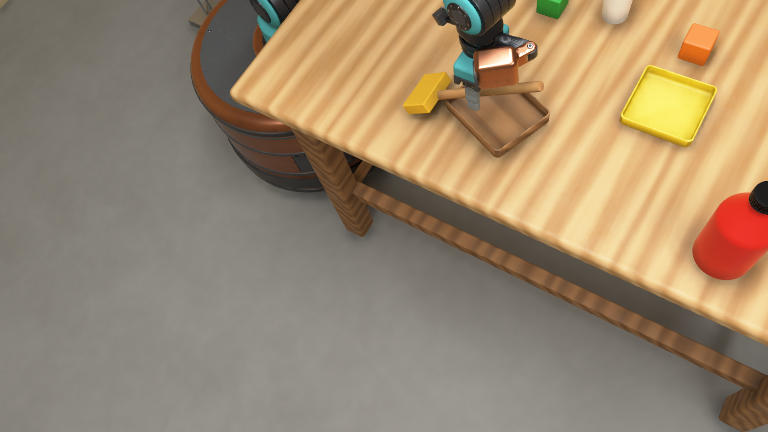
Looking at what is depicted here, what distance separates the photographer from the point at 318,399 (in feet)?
5.894

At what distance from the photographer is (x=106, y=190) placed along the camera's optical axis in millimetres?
2233

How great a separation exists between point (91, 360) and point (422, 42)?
4.661 ft

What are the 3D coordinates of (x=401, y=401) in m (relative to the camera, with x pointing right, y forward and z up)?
(0.048, 1.756, -0.511)

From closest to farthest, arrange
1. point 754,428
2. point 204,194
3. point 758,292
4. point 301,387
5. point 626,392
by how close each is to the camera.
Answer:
point 758,292 < point 754,428 < point 626,392 < point 301,387 < point 204,194

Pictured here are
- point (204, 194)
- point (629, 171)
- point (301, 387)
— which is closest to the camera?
point (629, 171)

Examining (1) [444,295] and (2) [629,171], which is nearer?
(2) [629,171]

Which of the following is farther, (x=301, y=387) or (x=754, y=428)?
(x=301, y=387)

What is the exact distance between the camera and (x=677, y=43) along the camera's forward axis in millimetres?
1227

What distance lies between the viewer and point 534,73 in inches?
49.33

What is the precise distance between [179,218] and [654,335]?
4.887 ft

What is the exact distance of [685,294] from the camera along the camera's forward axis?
102.6 cm

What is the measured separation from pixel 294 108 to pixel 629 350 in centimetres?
109.9

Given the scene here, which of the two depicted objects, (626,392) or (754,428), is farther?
(626,392)

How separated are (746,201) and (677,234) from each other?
0.633 feet

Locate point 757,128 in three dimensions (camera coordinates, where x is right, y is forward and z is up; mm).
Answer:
(659, 1125, 154)

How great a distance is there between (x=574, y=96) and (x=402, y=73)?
1.129ft

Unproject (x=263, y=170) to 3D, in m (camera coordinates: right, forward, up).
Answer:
(-0.372, 1.970, 0.141)

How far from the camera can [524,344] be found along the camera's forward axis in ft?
5.790

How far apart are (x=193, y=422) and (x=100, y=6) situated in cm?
178.3

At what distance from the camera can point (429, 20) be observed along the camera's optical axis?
4.445 feet

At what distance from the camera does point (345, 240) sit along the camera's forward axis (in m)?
1.993

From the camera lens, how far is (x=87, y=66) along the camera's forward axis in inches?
98.63
